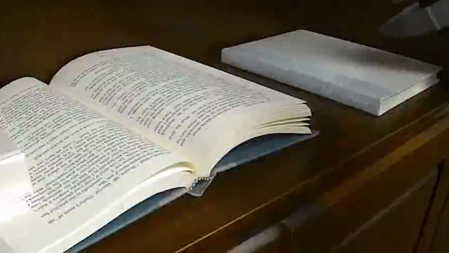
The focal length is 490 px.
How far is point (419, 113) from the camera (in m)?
0.569
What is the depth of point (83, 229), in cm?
32.4
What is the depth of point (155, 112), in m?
0.437
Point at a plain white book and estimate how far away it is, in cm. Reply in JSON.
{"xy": [357, 76], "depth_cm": 61.3}
